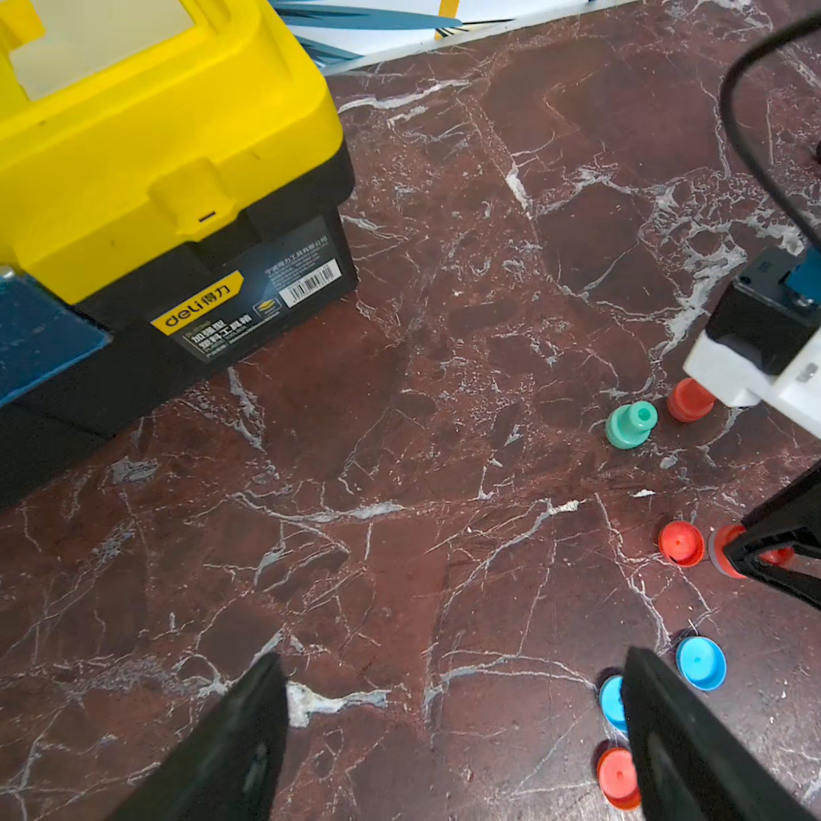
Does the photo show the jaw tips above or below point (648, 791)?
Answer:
above
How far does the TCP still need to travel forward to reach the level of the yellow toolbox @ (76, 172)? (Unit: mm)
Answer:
134 millimeters
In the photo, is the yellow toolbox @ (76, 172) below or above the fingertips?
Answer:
above
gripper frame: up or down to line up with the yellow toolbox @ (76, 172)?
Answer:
up
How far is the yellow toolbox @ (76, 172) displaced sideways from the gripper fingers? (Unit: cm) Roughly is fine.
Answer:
15 centimeters left
